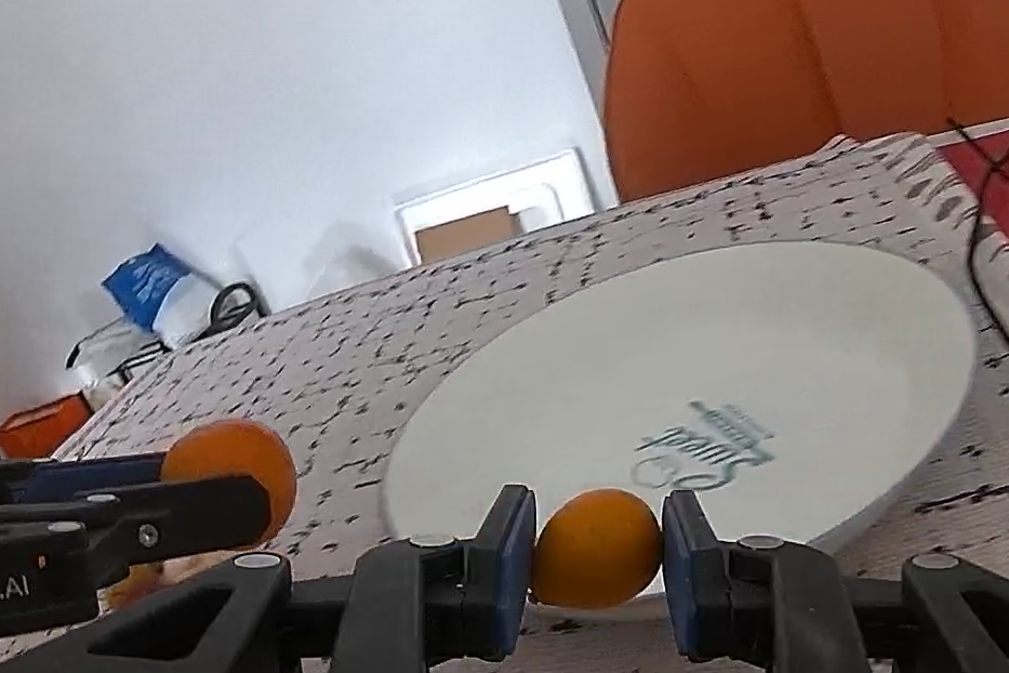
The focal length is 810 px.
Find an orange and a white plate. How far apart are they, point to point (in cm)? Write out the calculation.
Orange: pixel (601, 548), depth ≈ 11.9 cm
White plate: pixel (787, 382), depth ≈ 29.9 cm
Gap in the image plane ≈ 7.0 cm
Depth gap = 29.9 - 11.9 = 18.0 cm
Straight-line distance = √(gap in the image plane² + depth gap²) = √(7.0² + 18.0²) = 19.3 cm
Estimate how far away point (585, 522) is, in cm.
12.2
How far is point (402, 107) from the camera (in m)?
1.785
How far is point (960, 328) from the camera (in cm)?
23.5
